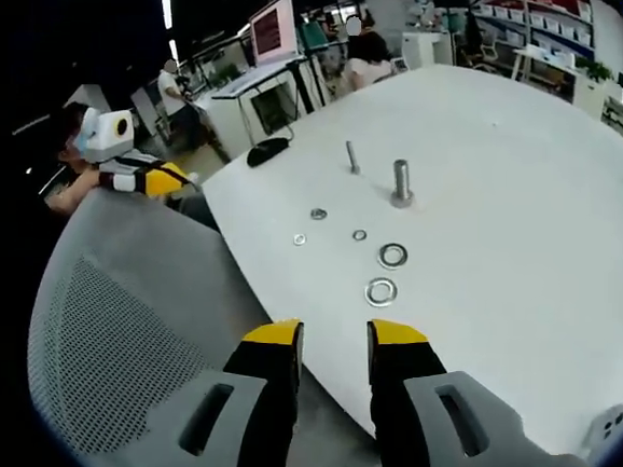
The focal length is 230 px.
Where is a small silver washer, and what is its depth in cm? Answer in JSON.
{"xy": [382, 302], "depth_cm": 23.1}
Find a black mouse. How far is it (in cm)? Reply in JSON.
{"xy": [270, 147], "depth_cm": 51.1}
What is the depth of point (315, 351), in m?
0.213
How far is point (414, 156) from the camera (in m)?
0.382
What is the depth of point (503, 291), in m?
0.188
